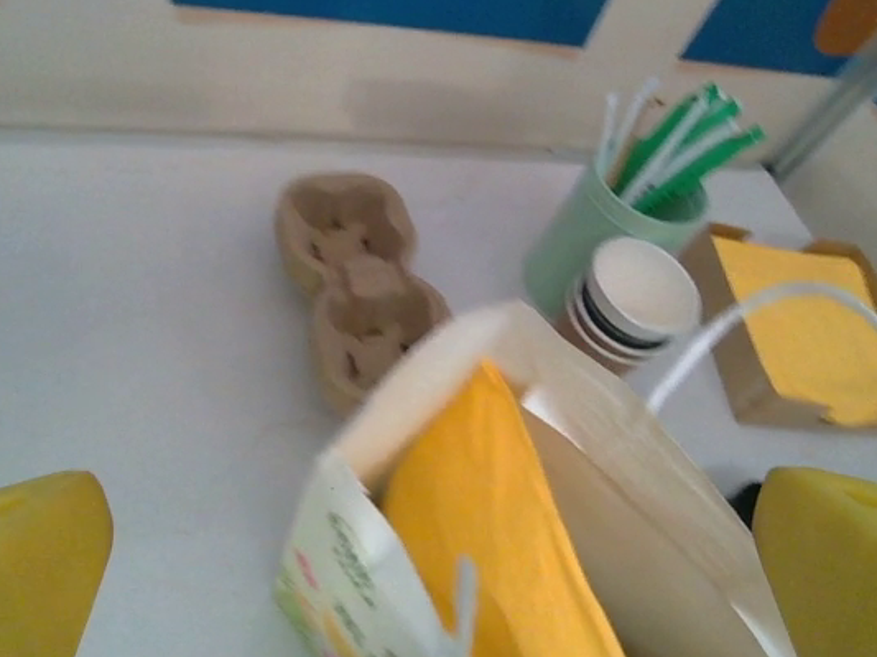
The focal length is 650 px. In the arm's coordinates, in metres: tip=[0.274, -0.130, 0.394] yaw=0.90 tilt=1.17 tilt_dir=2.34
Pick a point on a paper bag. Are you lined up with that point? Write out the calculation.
Paper bag: pixel (670, 560)
Going straight down, the gripper lands: below the picture
Error right in the picture ≈ 0.164 m
Error up in the picture ≈ 0.051 m
Picture right, in the arm's axes = (cos(yaw), sin(yaw)) = (cos(0.90), sin(0.90)) = (0.622, 0.783)
Picture up, in the arm's axes = (-sin(yaw), cos(yaw)) = (-0.783, 0.622)
Move = error right * picture right + error up * picture up = 0.164 * (0.622, 0.783) + 0.051 * (-0.783, 0.622) = (0.062, 0.160) m
Target = tip + move = (0.274, -0.130) + (0.062, 0.160) = (0.336, 0.030) m
Length of the move = sqrt(0.062^2 + 0.160^2) = 0.172 m
Lined up (within 0.02 m)? 0.172 >= 0.02, so no
